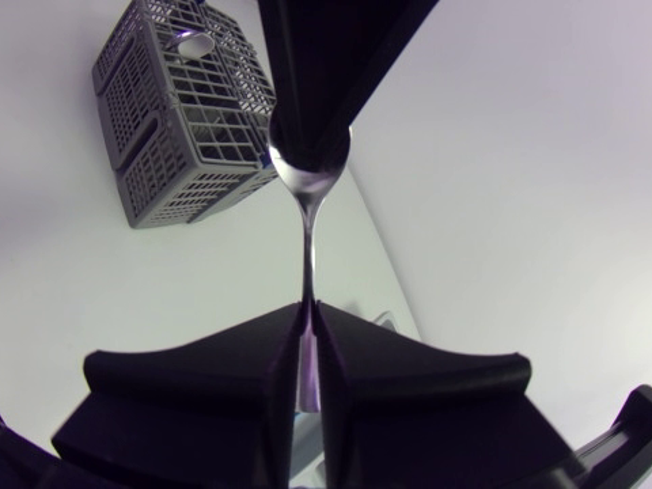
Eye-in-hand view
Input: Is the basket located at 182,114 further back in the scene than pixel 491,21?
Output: No.
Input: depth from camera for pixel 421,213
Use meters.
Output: 0.688 m.
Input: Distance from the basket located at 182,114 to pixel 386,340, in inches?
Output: 7.5 in.
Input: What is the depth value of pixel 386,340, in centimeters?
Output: 6.4 cm.
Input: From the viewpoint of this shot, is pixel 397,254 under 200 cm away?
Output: Yes.
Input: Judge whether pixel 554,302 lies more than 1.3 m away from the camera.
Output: No.
